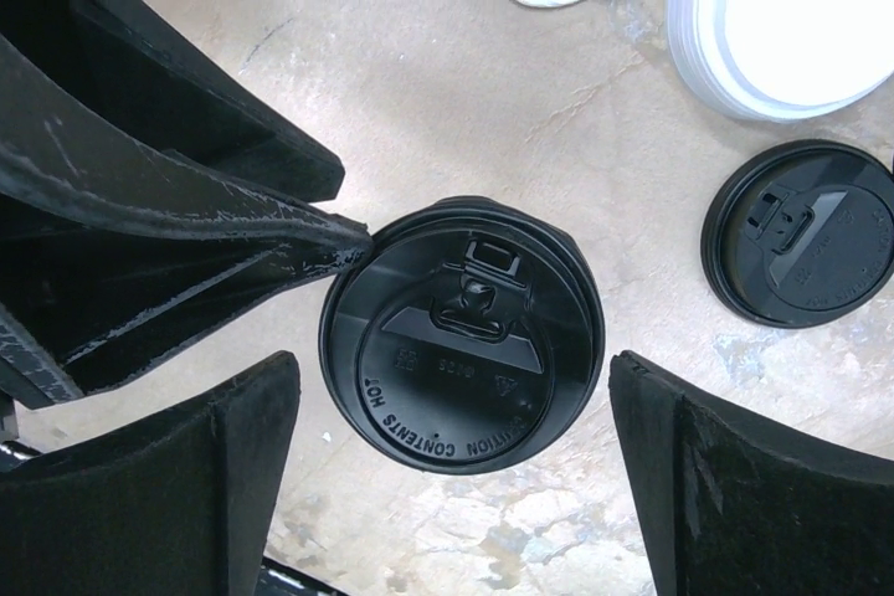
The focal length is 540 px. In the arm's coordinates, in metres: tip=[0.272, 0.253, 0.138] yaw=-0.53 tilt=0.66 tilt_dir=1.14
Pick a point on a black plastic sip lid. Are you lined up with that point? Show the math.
Black plastic sip lid: at (462, 347)
Where the gripper would land if lowered vertically: (457, 347)
Gap right in the picture ≈ 0.002 m
Gap up in the picture ≈ 0.000 m
Picture right, in the arm's axes = (cos(yaw), sin(yaw)) = (cos(-0.53), sin(-0.53)) = (0.863, -0.506)
Picture up, in the arm's axes = (-sin(yaw), cos(yaw)) = (0.506, 0.863)
Move = gap right × picture right + gap up × picture up = 0.002 × (0.863, -0.506) + 0.000 × (0.506, 0.863) = (0.002, -0.001) m
New position = tip + move = (0.272, 0.253) + (0.002, -0.001) = (0.274, 0.252) m
Distance to move = √(0.002² + (-0.001)²) = 0.002 m
Lined up (within 0.02 m)? 0.002 < 0.02, so yes
